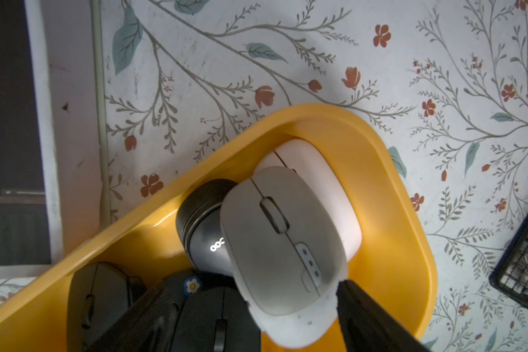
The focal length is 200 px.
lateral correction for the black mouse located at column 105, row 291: Left
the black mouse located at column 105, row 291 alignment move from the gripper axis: 8.8 cm to the left, 2.3 cm down
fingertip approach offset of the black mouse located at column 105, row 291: 1.6 cm
